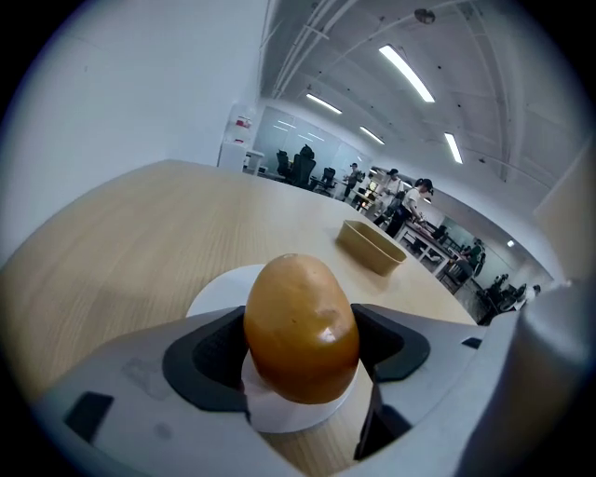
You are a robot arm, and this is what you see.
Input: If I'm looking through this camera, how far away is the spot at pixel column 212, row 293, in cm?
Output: 9.9cm
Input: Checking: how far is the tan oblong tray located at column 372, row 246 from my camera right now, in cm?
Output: 24.9cm
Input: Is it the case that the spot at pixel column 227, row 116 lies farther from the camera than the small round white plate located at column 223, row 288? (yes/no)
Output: yes
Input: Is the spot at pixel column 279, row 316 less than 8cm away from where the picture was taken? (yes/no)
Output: yes
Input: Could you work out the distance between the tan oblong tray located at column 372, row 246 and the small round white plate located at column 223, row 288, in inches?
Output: 9.7in
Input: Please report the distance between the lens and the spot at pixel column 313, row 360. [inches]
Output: 2.1in
